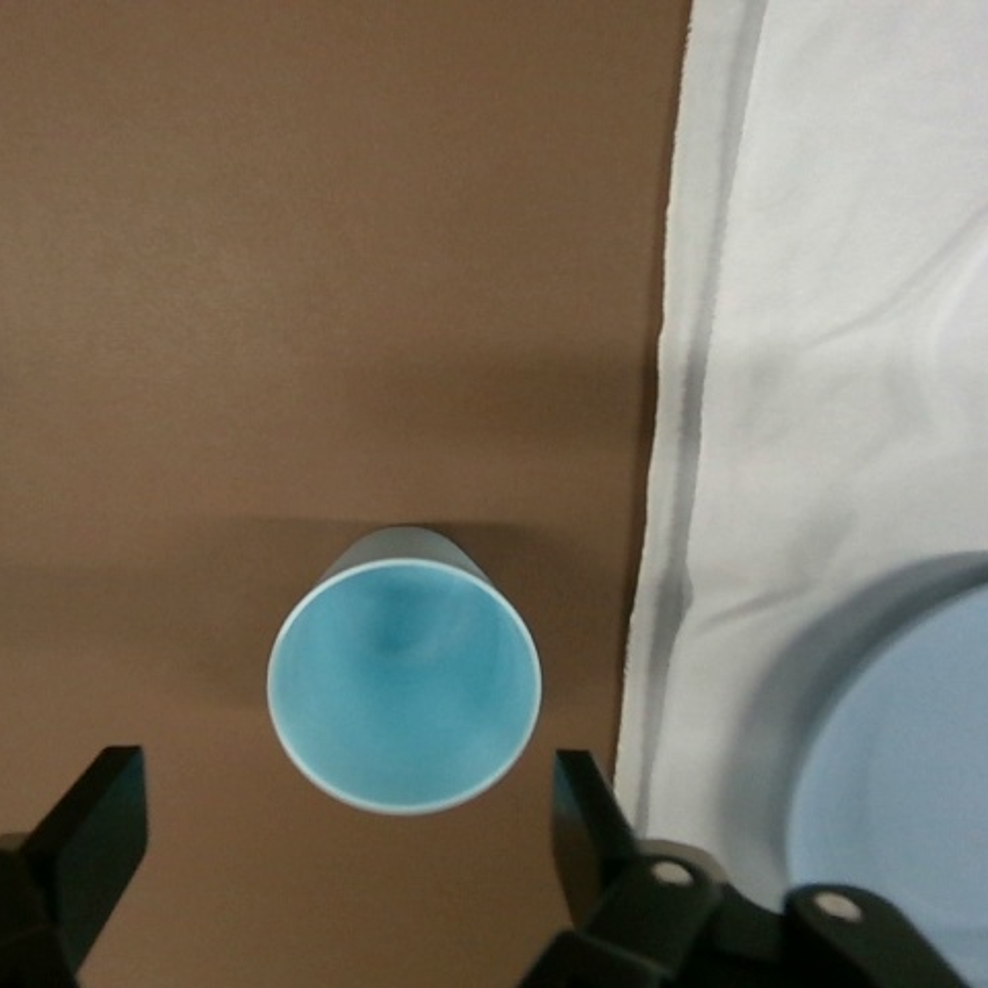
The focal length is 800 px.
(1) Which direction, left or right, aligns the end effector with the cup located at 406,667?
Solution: Hmm, right.
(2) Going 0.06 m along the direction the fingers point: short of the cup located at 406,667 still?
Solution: yes
